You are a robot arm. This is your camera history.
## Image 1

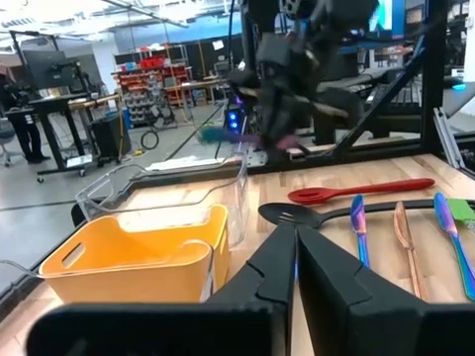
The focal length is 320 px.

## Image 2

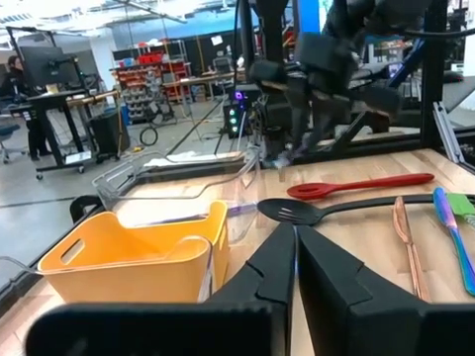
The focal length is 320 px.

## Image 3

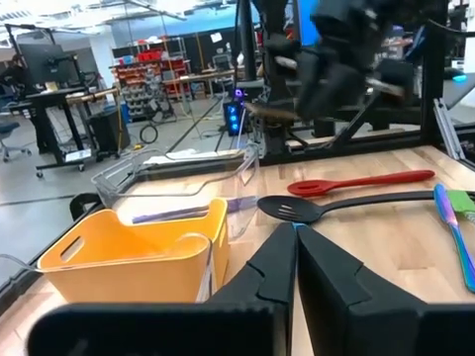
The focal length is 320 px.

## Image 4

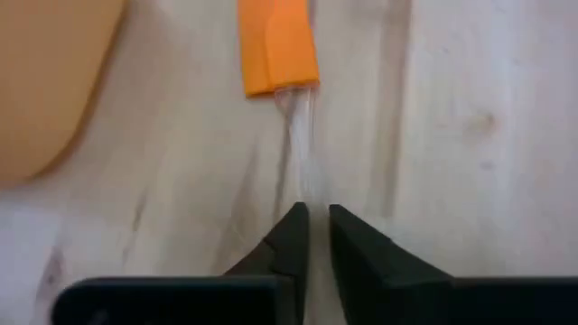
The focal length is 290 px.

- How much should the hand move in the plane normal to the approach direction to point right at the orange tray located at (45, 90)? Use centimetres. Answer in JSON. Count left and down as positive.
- {"left_cm": 9.4, "down_cm": -4.5}
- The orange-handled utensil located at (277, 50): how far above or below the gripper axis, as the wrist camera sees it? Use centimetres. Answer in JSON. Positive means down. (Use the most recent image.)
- {"down_cm": -5.8}
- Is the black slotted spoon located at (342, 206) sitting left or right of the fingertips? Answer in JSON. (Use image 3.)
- {"result": "right"}
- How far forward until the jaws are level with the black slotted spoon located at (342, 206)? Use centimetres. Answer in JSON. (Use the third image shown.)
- {"result_cm": 35.4}
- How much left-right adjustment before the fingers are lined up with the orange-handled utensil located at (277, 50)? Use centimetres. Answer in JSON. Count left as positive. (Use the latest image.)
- {"left_cm": 1.6}
